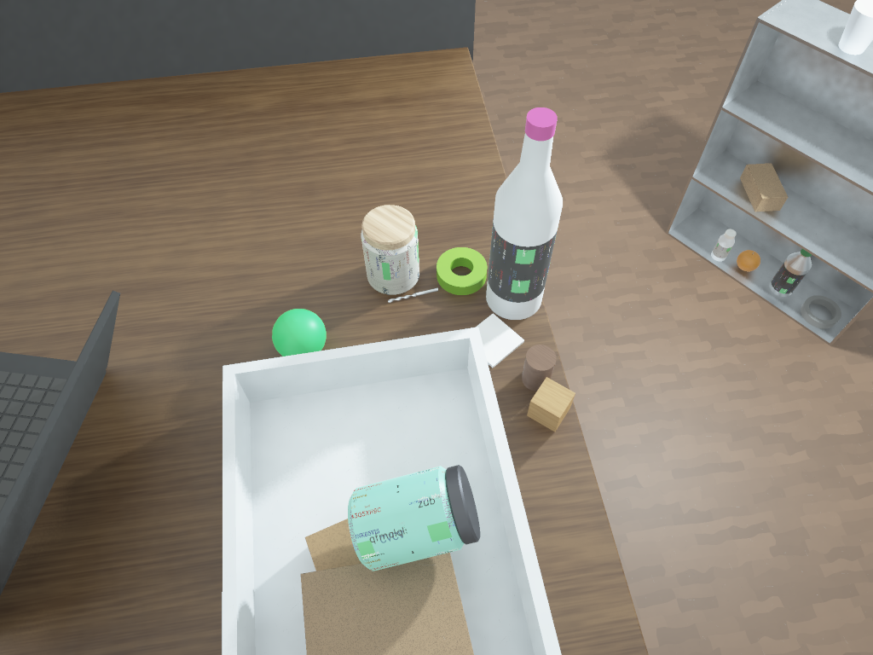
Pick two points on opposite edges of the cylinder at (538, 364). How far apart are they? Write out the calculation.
Actual size: about 5.9 cm
Edge pixels: (531, 390), (544, 346)
Size in pixels = sqrt((544 - 531)^2 + (390 - 346)^2) = 46 px
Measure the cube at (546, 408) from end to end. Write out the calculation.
Actual size: about 5.1 cm
Edge pixels: (539, 422), (561, 385)
Size in pixels = sqrt((561 - 539)^2 + (422 - 385)^2) = 43 px
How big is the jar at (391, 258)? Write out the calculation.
Actual size: about 11.9 cm
Edge pixels: (386, 206), (396, 294)
Size in pixels = sqrt((396 - 386)^2 + (294 - 206)^2) = 89 px
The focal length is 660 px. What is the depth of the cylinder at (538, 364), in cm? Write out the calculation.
Distance from the camera = focal length * actual size / size in pixels = 660 * 5.9 / 46 = 84.7 cm
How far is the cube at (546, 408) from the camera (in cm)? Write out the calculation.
Distance from the camera = focal length * actual size / size in pixels = 660 * 5.1 / 43 = 78.3 cm
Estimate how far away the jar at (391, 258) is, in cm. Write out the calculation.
Distance from the camera = focal length * actual size / size in pixels = 660 * 11.9 / 89 = 88.2 cm
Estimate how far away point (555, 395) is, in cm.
77.4
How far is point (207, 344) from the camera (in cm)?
86.2
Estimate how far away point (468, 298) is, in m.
0.899
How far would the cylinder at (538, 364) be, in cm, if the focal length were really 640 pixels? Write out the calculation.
Distance from the camera = focal length * actual size / size in pixels = 640 * 5.9 / 46 = 82.1 cm
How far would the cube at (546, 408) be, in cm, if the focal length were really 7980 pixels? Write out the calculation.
Distance from the camera = focal length * actual size / size in pixels = 7980 * 5.1 / 43 = 946.5 cm
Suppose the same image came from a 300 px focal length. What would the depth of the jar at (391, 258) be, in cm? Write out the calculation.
Distance from the camera = focal length * actual size / size in pixels = 300 * 11.9 / 89 = 40.1 cm
